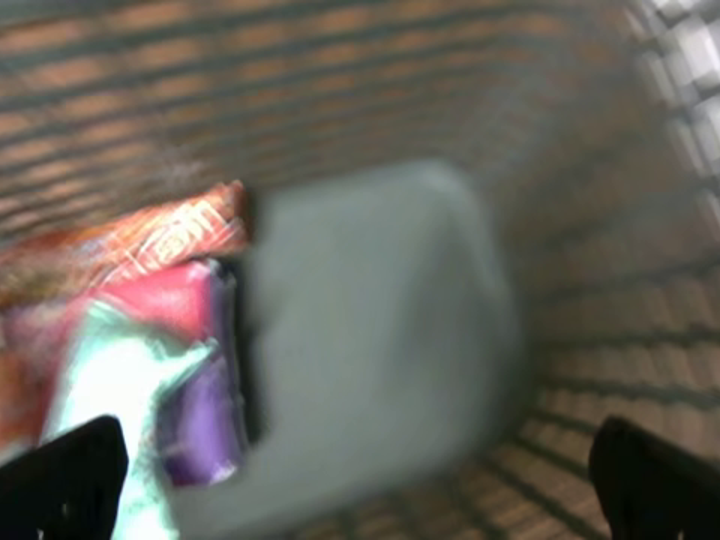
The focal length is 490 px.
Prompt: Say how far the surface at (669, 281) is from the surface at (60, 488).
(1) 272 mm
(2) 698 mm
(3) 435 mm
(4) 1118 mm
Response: 1

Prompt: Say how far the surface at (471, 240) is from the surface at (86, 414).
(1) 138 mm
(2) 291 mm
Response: 2

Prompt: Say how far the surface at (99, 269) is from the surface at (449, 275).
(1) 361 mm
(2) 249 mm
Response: 2

